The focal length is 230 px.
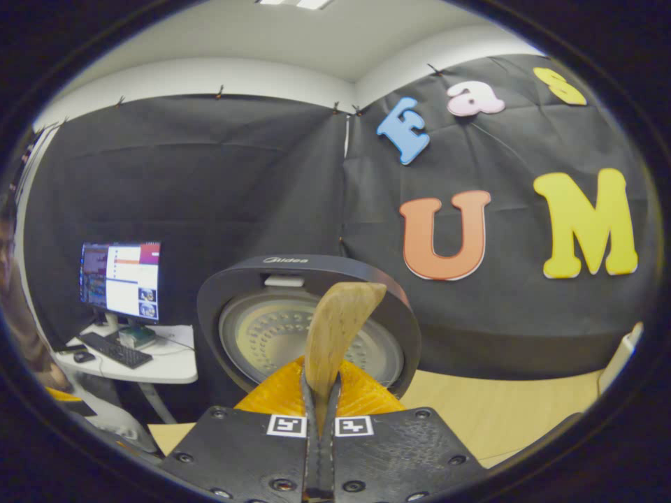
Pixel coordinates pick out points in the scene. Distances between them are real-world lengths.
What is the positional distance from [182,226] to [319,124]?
3.305 ft

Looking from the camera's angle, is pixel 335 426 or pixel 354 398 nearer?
pixel 335 426

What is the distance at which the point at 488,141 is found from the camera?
55.8 cm

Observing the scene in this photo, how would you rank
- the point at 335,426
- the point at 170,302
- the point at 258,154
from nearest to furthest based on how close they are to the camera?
the point at 335,426 < the point at 170,302 < the point at 258,154

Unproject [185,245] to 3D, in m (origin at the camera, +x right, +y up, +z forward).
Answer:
(-0.732, 0.051, 0.963)

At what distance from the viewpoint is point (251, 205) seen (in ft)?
3.382

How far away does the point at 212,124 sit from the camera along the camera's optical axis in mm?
979

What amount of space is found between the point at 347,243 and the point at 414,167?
1.610ft

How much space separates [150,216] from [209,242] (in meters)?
0.368

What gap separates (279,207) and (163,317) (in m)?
0.823

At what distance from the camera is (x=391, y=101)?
3.091ft

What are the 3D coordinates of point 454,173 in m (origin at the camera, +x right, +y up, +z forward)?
(0.418, 0.317, 0.690)

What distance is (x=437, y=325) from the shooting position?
675 millimetres

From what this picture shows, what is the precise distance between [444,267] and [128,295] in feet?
3.691

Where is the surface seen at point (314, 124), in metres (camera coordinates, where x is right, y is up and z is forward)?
(-0.105, 0.867, 1.177)

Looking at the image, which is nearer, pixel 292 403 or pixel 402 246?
pixel 292 403

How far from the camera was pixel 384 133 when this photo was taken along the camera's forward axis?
98.8cm

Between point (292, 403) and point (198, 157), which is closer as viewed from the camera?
point (292, 403)

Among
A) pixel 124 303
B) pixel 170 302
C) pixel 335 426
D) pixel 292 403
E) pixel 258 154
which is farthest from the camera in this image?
pixel 258 154

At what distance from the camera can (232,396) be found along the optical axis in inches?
34.40

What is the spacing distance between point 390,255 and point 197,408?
1300mm

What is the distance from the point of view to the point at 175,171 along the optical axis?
37.30 inches

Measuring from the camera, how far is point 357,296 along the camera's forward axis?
3.97 inches
